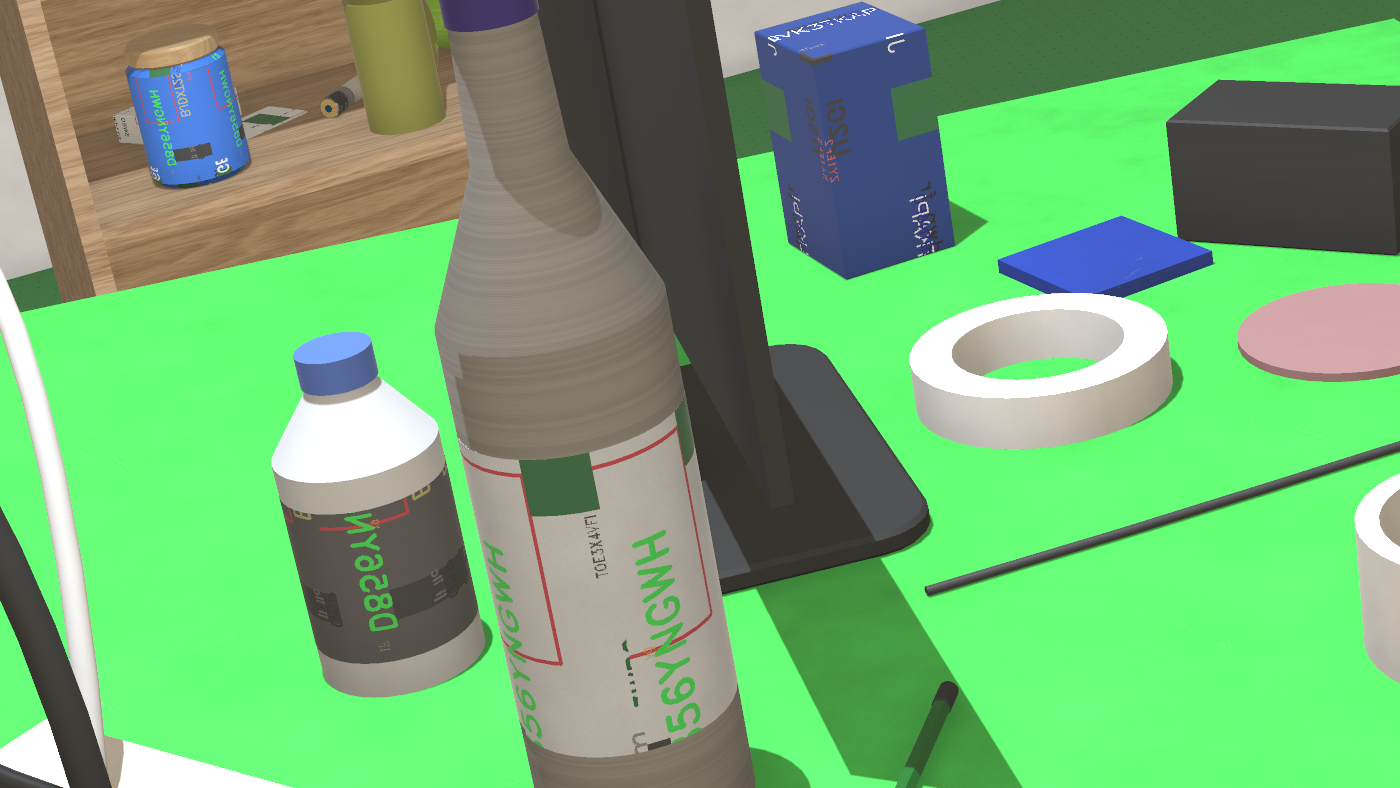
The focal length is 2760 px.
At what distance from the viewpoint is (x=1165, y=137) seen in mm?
1501

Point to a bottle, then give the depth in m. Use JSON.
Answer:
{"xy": [374, 527], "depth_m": 1.035}

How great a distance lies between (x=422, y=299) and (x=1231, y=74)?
0.48 meters

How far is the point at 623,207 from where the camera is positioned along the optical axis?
111.4cm

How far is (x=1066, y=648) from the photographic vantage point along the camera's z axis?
1.01 metres

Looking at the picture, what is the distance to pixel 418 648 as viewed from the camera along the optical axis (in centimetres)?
105.7

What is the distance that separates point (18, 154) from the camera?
13.393 feet

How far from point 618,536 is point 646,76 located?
18.8 cm

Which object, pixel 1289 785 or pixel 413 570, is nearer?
pixel 1289 785

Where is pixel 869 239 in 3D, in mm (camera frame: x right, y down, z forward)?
(85, -77, 1382)

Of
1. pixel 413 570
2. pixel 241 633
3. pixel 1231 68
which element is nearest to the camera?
pixel 413 570

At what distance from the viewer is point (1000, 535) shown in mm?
1102

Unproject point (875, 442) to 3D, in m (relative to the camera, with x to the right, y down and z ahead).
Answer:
(0.075, 0.021, 1.179)

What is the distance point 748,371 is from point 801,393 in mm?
338

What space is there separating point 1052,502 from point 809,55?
31.9cm

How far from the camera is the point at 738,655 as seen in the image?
1.05 meters

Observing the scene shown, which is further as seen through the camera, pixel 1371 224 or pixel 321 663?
pixel 1371 224

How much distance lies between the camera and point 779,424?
2.992 feet
